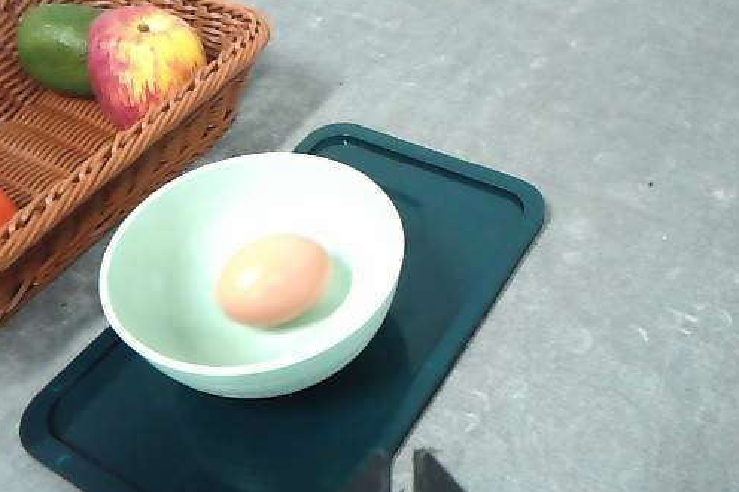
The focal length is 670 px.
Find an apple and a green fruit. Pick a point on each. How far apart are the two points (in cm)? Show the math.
Apple: pixel (145, 58), depth ≈ 39.7 cm
Green fruit: pixel (57, 42), depth ≈ 42.8 cm
Gap in the image plane ≈ 7.1 cm
Depth gap = 42.8 - 39.7 = 3.1 cm
Distance = √(gap in the image plane² + depth gap²) = √(7.1² + 3.1²) = 7.7 cm
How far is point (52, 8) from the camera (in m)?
0.43
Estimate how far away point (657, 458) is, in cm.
29.7
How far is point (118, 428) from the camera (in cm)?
31.5
